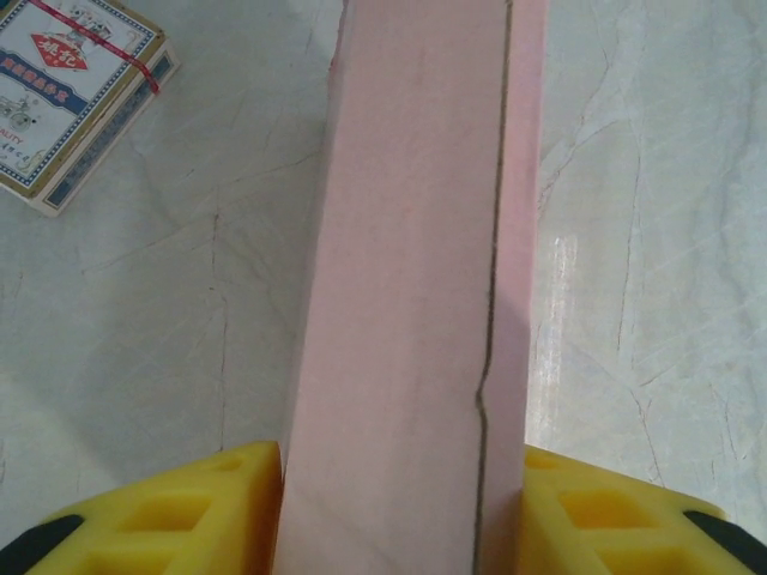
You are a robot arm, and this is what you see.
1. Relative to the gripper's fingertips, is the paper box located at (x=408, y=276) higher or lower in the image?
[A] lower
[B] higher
B
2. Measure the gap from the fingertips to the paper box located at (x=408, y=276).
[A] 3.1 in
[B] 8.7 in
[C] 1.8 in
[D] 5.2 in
C
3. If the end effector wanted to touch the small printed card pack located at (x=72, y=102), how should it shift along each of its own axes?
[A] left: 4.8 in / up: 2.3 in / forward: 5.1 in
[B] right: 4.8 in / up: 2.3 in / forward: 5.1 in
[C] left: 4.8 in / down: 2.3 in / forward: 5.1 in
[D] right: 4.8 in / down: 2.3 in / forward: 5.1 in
A
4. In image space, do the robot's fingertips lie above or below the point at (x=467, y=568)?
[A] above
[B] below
A
